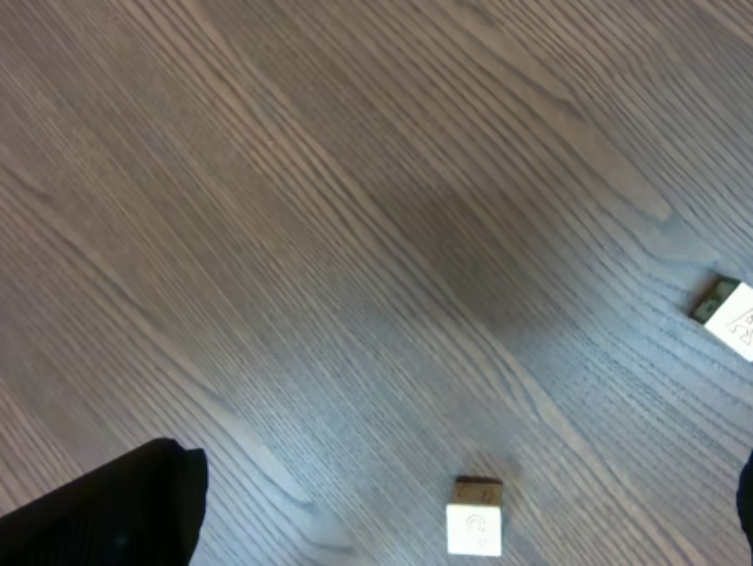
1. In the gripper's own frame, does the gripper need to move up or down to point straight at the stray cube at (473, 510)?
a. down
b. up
a
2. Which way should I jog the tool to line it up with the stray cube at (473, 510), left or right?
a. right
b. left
a
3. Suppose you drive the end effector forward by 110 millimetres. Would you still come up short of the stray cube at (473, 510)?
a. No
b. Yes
b
